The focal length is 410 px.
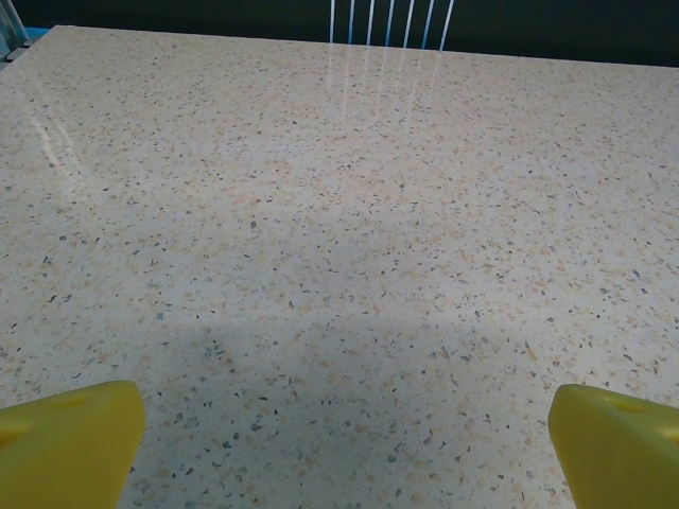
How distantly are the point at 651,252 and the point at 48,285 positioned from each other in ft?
1.055

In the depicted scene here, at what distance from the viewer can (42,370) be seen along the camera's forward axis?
169 mm

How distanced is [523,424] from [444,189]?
14.5 centimetres

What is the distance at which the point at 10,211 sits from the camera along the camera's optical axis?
8.92 inches

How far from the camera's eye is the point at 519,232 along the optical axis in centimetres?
23.9

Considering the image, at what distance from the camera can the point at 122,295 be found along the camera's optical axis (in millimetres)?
196

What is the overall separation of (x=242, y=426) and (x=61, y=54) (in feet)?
1.182

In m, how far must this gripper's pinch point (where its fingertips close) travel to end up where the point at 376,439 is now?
0.078

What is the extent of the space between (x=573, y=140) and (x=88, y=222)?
330mm

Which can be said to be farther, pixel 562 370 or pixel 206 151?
pixel 206 151

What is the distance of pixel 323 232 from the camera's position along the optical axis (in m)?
0.230

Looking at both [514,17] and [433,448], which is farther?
[514,17]

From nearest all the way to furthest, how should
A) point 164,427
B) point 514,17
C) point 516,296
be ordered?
point 164,427 → point 516,296 → point 514,17

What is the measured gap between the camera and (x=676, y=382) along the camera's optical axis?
18.3cm

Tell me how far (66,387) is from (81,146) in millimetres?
171

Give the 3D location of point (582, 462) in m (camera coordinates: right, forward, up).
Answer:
(0.048, 0.081, -0.042)

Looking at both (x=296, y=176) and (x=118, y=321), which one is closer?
(x=118, y=321)

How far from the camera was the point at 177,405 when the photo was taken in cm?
16.4

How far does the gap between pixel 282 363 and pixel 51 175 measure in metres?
0.190

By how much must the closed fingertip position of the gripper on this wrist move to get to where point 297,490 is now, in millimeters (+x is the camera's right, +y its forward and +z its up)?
(-16, 54, -50)

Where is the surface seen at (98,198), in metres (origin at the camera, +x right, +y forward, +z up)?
(-0.139, 0.237, 0.032)

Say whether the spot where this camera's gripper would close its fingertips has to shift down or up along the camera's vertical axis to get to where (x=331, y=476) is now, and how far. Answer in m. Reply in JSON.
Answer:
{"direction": "down", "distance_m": 0.047}

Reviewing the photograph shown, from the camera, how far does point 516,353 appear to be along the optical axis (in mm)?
188

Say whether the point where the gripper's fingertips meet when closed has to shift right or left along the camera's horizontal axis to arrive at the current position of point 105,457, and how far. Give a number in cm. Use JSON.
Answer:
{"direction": "left", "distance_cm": 4.7}

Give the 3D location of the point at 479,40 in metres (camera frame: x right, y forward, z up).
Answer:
(0.141, 0.413, 0.215)

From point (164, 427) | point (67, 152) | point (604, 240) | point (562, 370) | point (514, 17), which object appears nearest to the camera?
point (164, 427)

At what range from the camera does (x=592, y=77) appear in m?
0.377
